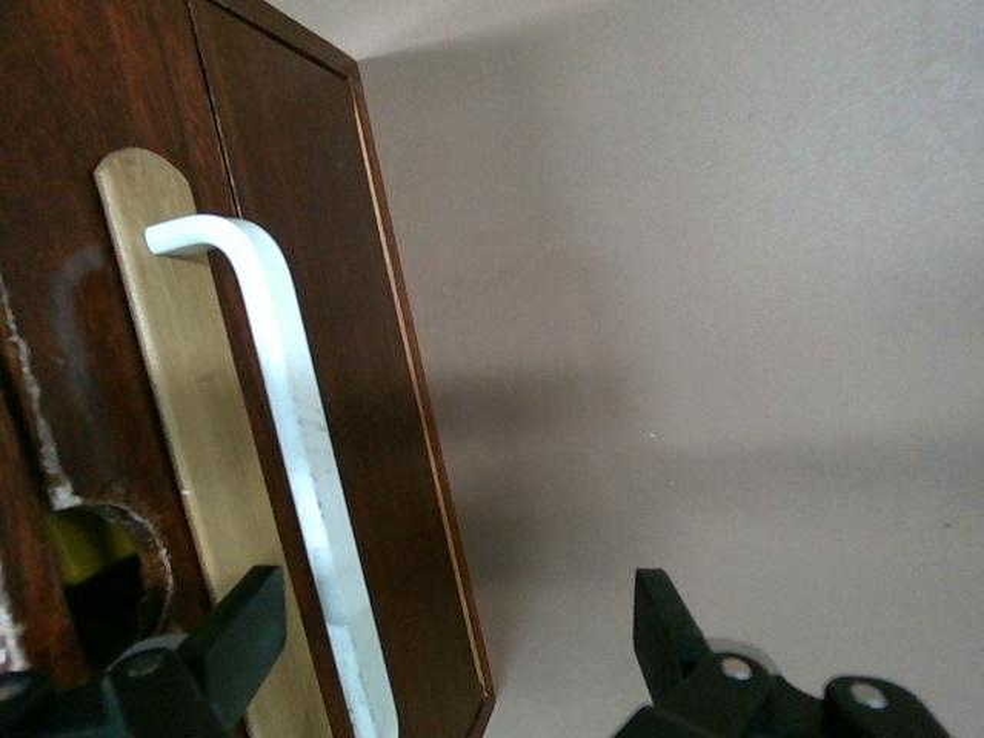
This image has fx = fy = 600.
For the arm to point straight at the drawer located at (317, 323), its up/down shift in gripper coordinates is 7.6 centimeters up.
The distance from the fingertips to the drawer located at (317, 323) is 11.9 centimeters.
